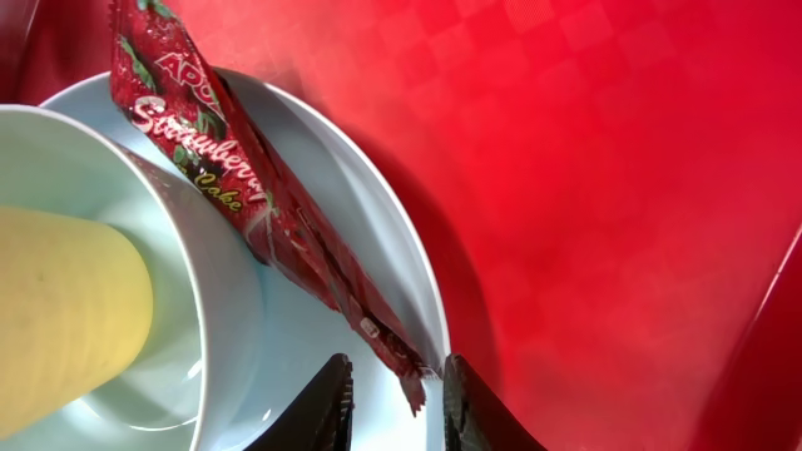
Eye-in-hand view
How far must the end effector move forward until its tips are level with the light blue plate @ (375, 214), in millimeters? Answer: about 38 millimeters
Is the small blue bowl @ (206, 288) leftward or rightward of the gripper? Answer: left
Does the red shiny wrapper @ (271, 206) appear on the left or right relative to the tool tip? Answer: left
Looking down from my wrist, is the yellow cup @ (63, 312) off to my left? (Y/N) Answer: Y
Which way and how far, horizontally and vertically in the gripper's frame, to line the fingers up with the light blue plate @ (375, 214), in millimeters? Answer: left 7 millimeters / up 24 millimeters
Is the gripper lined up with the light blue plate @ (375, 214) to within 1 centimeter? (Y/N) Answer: N
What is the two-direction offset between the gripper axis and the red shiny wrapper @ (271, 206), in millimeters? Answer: left 34 millimeters / up 31 millimeters
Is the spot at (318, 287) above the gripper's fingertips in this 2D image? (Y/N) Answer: Y
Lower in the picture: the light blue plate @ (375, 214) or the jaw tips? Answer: the jaw tips
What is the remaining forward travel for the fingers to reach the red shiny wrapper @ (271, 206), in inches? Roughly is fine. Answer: about 1 inch
